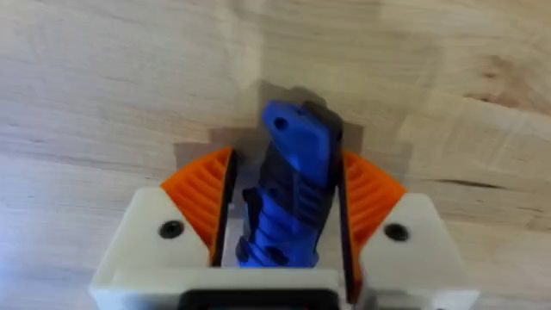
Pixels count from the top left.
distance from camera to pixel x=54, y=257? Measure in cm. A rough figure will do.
22 cm
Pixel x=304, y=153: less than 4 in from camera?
no
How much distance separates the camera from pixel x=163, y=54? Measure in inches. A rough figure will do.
7 in
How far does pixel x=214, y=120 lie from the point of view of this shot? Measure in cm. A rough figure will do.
19 cm
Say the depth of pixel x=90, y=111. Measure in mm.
179 mm
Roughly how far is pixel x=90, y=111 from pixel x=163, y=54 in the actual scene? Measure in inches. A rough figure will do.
2 in
